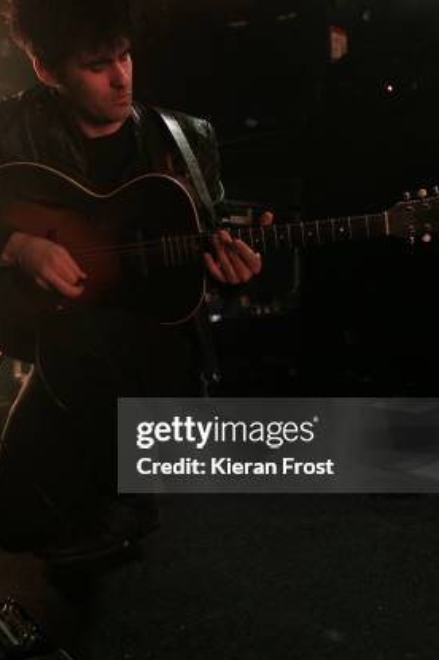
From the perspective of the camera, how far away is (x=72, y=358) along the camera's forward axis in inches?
86.6

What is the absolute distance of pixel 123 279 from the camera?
7.31 ft

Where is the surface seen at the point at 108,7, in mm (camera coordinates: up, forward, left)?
(1111, 2431, 380)

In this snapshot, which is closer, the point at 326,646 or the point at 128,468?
the point at 326,646

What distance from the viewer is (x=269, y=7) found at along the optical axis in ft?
17.8

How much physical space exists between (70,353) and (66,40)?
1.06 m

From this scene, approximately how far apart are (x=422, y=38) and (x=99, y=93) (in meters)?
2.09

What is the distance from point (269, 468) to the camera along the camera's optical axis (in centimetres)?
326

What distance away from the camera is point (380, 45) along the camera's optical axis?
3.86 metres

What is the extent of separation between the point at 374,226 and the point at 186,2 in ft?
14.0

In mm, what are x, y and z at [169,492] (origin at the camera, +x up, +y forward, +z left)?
(-645, 2953, 202)

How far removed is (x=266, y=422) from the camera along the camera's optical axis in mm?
3824

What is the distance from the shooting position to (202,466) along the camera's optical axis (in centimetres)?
328

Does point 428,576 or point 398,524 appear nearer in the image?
point 428,576

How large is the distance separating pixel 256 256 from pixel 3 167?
0.84 meters

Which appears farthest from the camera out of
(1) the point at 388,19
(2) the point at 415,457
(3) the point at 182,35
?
(3) the point at 182,35

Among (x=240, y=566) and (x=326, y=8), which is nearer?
(x=240, y=566)

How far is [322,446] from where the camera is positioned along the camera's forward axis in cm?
356

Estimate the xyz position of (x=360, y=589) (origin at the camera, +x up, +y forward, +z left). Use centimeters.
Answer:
(-71, 206, -38)

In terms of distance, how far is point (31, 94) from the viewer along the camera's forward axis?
243cm

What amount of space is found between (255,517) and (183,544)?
1.16 feet

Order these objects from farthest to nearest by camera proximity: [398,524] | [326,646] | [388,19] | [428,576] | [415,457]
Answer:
[388,19]
[415,457]
[398,524]
[428,576]
[326,646]

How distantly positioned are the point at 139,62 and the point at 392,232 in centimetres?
390
